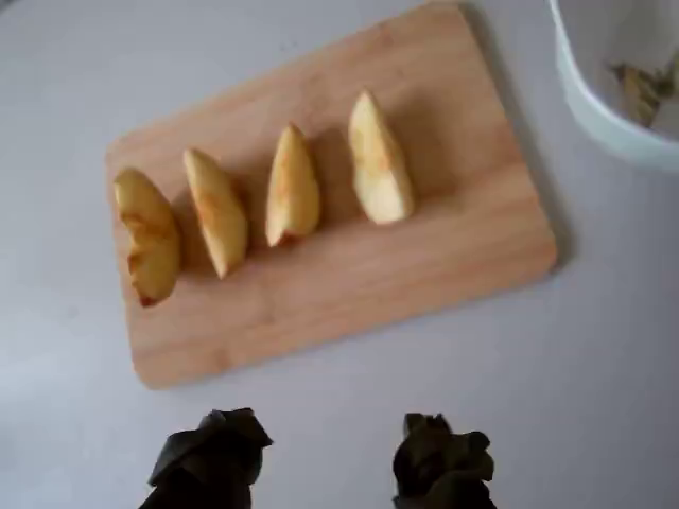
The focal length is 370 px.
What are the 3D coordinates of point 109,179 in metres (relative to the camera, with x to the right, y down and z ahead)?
(-0.150, -0.074, 0.278)

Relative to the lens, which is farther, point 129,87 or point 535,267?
point 129,87

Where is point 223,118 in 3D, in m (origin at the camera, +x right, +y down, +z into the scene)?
(-0.060, -0.112, 0.257)

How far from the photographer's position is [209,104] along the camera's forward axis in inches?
10.43

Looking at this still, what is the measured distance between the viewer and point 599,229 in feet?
0.60

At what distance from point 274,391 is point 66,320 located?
0.550ft

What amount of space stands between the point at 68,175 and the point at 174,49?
129 mm

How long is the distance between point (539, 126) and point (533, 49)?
49 millimetres

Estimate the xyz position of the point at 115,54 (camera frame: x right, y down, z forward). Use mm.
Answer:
(-161, -185, 305)

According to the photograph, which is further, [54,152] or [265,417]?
[54,152]

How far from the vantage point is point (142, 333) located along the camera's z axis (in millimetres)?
244

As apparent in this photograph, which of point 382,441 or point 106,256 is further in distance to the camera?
point 106,256

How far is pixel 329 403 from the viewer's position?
0.20m

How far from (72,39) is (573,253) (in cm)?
41.8

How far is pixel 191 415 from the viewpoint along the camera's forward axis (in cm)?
22.7

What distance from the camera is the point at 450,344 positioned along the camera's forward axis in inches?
7.48

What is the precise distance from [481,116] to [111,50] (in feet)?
0.97

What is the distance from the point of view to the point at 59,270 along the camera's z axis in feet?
0.91

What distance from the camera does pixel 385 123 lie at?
20.7 cm

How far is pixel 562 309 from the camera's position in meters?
0.18

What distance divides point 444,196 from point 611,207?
80 mm
